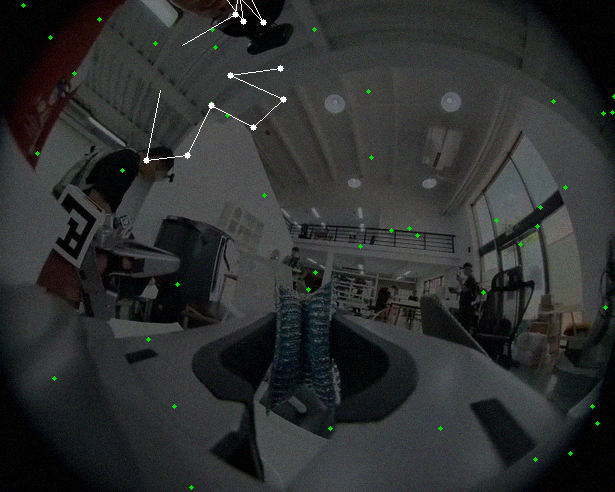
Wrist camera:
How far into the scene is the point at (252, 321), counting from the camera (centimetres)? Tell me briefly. Somewhere near 8 cm.
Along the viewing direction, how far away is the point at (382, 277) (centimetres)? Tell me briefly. Approximately 524 cm.
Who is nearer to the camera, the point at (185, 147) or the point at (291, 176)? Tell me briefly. The nearer one is the point at (185, 147).
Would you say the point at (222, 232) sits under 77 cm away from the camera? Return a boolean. False
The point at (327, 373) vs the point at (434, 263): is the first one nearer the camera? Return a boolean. True
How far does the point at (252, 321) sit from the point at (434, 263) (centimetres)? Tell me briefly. ~575 cm
